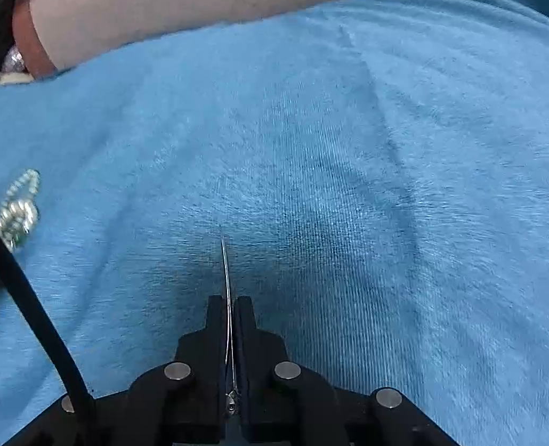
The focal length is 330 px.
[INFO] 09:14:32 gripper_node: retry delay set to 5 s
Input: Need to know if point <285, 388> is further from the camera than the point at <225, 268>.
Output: no
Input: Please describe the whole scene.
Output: A blue cloth with soft wrinkles covers most of the view. Black gripper fingers reach in from the bottom with a thin, shiny, pointed metal piece between them. A small beaded item lies at the left edge, and a beige and brown surface shows at the top left.
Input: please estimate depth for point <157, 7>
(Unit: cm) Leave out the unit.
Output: 33.2
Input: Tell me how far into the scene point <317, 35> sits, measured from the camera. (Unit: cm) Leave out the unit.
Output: 24.4
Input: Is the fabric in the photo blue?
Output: Yes, it is blue.
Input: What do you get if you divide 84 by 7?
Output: Dividing 84 by 7 gives 12.
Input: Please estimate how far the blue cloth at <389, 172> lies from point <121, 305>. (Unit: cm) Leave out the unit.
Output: 14.1
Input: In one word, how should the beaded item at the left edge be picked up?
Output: Gently
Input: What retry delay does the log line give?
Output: 5 s
